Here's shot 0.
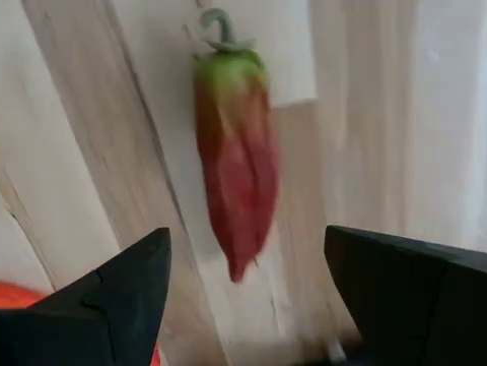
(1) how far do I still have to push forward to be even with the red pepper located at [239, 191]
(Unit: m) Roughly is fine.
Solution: 0.06 meters
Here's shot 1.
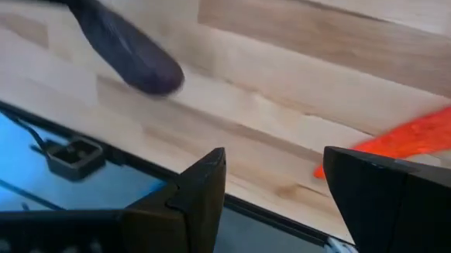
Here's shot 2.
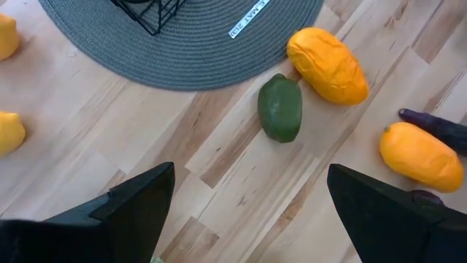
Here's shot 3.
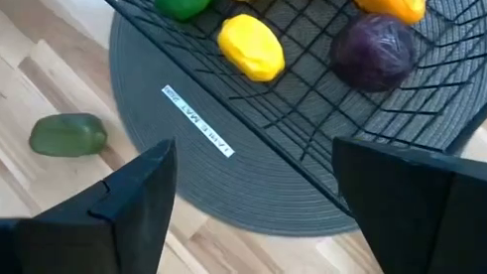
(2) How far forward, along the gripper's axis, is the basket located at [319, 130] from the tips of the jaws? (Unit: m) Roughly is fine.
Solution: 0.18 meters
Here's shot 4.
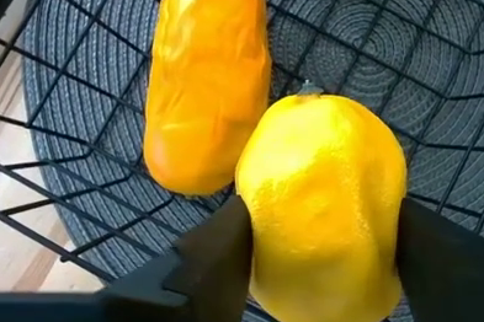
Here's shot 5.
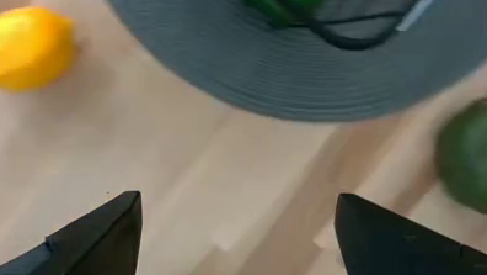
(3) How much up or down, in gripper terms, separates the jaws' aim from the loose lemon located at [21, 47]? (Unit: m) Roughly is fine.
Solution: up 0.03 meters
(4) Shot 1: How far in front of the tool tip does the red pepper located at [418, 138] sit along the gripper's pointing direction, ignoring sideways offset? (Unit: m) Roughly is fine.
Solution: 0.09 meters
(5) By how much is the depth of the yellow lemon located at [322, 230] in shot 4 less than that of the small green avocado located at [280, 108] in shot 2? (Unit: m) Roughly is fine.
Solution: 0.16 meters
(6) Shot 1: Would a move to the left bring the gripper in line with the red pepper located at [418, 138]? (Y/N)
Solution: N
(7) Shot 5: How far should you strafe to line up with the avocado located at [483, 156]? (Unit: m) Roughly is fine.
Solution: right 0.17 meters
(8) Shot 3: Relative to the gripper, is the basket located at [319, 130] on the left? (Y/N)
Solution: N
